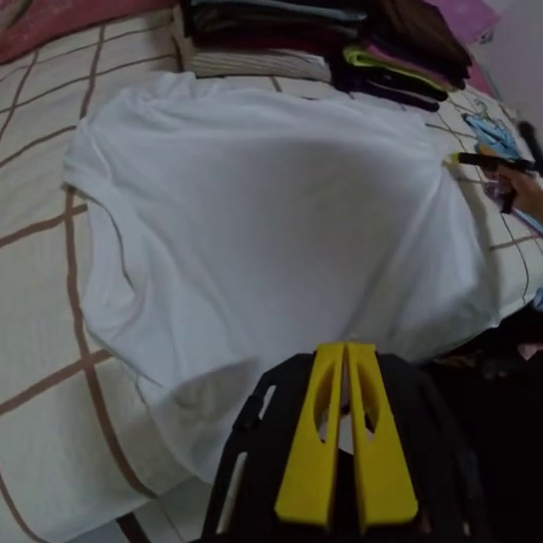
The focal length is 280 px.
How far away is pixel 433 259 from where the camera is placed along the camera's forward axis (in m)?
0.438

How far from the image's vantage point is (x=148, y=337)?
0.290m

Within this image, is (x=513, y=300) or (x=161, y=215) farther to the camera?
(x=513, y=300)

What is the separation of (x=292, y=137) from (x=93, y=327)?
40.0cm

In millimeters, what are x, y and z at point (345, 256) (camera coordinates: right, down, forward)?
(102, -24, 388)

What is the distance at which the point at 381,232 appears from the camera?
424 millimetres

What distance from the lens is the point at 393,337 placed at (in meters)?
0.359

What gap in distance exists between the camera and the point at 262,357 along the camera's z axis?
0.999 ft

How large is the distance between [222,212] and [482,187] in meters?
0.683

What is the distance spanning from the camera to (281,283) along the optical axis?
347 mm

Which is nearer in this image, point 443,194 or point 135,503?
point 135,503

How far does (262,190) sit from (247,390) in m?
0.265

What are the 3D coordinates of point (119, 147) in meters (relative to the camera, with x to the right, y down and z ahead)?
(-0.231, -0.195, 0.388)

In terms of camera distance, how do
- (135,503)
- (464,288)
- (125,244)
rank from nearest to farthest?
(135,503)
(125,244)
(464,288)

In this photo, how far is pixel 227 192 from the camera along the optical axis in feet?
1.262

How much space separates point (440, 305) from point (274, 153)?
14.22 inches

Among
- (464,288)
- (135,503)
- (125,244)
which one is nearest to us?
(135,503)

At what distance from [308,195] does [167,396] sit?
0.324 m

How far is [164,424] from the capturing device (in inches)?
10.13

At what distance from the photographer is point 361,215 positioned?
0.427 m

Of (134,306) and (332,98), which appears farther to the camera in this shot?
(332,98)

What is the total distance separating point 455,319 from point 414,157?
36.1cm

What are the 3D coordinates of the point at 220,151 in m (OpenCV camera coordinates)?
(-0.080, -0.180, 0.413)
